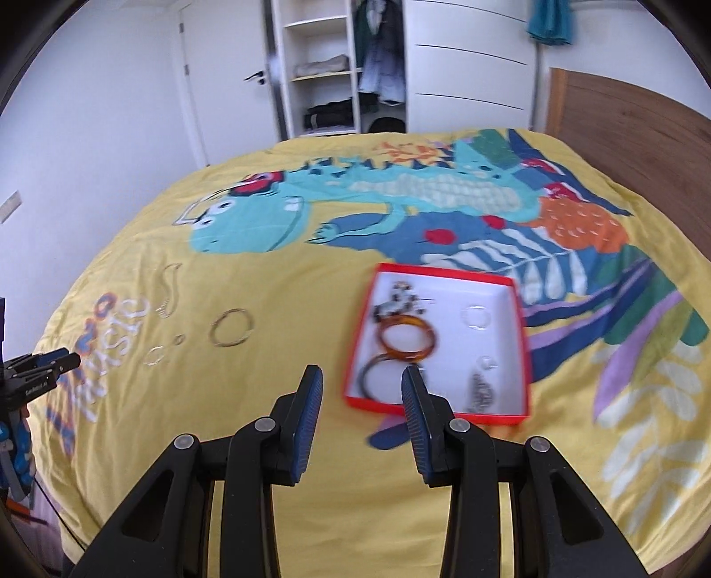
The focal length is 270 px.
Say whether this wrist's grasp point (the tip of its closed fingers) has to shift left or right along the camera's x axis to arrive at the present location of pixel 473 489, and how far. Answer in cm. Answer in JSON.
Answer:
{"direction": "right", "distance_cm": 2.6}

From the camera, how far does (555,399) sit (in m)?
0.252

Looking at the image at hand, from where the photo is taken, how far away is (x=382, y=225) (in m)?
0.525

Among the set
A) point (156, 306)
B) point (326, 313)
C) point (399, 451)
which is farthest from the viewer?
point (156, 306)

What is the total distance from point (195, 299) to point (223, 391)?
21.1 cm

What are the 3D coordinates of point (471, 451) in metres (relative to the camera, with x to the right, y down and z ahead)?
(0.030, 0.041, 0.064)

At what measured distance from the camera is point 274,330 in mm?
375

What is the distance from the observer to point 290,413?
0.260 ft

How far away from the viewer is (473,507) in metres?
0.045

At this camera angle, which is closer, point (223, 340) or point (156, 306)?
point (223, 340)

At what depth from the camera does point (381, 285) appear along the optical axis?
408 mm

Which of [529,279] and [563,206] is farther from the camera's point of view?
[563,206]

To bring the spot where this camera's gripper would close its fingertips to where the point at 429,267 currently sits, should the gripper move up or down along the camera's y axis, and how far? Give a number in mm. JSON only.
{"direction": "up", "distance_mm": 88}

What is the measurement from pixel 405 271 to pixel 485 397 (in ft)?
0.678

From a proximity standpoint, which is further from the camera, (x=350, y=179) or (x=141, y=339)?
(x=350, y=179)

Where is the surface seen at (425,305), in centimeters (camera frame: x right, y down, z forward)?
(8.9, 0.3, 38.1)

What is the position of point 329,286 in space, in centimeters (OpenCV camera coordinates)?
(-4.9, -2.7, 42.1)

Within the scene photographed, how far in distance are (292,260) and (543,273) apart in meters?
0.445

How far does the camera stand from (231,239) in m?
0.546

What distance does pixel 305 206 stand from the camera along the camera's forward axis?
61.5cm

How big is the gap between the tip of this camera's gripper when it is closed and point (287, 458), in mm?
71

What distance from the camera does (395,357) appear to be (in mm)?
324

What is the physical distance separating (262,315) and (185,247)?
13.78 inches

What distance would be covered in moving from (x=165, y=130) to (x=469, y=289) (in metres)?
2.455

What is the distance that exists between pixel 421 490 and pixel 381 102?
1.626 meters

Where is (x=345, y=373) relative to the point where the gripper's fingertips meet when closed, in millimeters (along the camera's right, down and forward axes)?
(-21, 47, 193)

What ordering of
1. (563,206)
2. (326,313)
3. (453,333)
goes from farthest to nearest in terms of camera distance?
1. (563,206)
2. (326,313)
3. (453,333)
